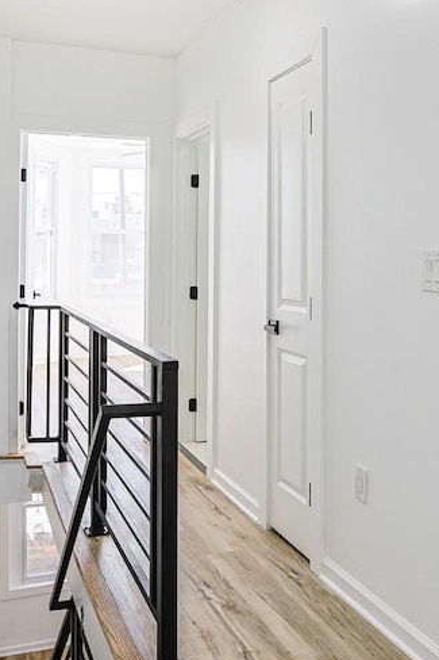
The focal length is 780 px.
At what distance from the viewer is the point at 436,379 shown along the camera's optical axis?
229 centimetres

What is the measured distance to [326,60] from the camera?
114 inches

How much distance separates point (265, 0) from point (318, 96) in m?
0.85

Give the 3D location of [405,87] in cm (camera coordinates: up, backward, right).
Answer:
(77, -238, 59)

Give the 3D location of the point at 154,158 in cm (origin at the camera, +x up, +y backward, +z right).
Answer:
(113, -505, -42)

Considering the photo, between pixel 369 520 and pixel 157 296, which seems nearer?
pixel 369 520

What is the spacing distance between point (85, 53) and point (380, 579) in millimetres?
3692

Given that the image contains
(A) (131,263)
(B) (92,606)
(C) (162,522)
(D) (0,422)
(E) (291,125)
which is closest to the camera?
(C) (162,522)

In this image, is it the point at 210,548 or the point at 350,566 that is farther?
the point at 210,548

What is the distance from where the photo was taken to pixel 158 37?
4.56 metres

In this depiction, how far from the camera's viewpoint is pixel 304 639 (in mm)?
2565

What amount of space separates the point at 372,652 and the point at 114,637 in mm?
805

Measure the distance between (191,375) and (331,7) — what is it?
108 inches

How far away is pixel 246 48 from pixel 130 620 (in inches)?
103

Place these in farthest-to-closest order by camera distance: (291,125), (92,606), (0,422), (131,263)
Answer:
(131,263)
(0,422)
(291,125)
(92,606)

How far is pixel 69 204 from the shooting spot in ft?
28.8

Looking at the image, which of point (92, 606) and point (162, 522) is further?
point (92, 606)

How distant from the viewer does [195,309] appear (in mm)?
5049

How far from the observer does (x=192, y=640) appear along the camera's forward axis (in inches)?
101

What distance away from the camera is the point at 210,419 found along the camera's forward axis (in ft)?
14.4

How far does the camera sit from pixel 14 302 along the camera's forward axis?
4.77 meters

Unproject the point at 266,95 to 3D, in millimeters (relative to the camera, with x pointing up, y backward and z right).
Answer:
(1090, -3521, 220)

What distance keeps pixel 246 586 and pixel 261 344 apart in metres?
1.12
